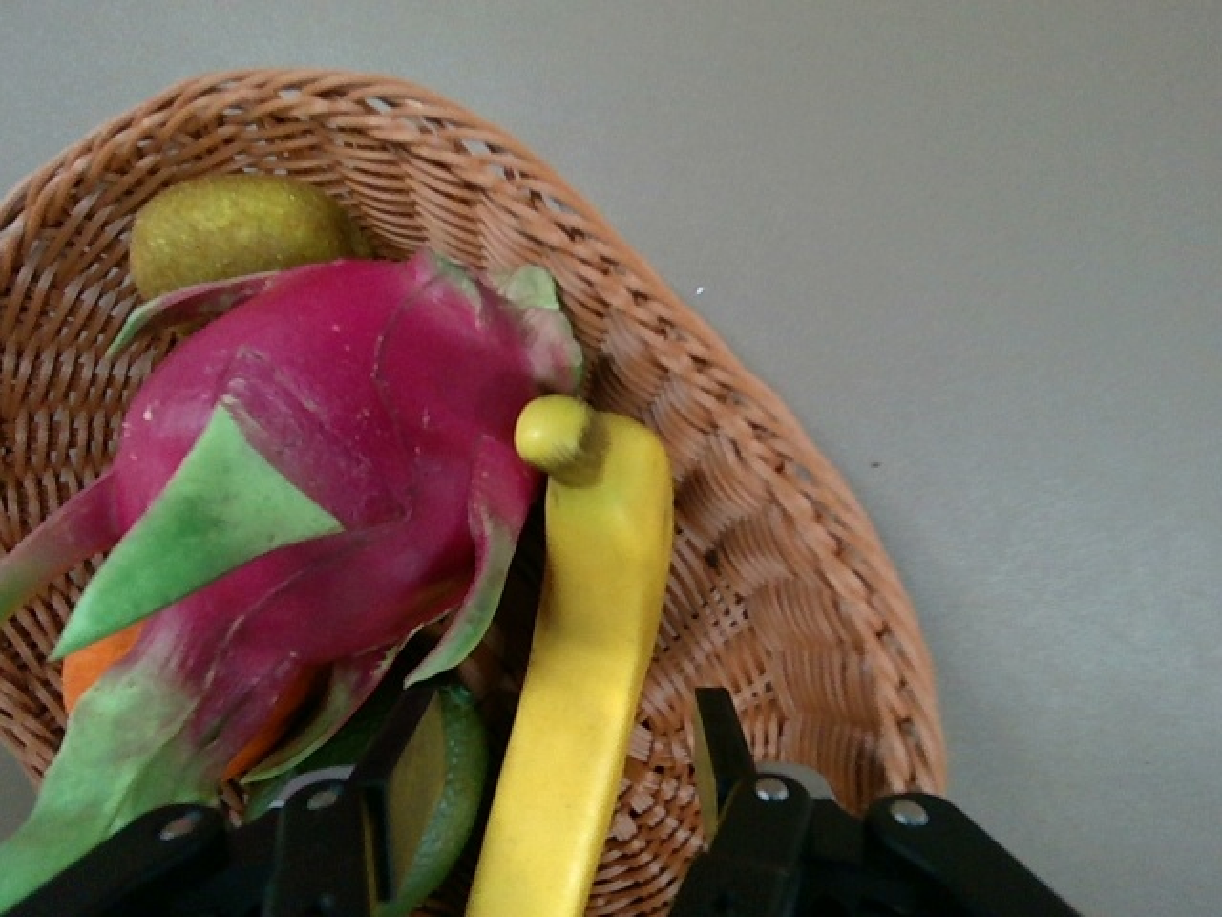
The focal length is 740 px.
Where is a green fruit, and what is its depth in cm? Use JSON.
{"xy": [214, 228], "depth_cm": 20.8}
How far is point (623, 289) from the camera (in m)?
0.198
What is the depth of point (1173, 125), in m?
0.239
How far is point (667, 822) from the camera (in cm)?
24.3
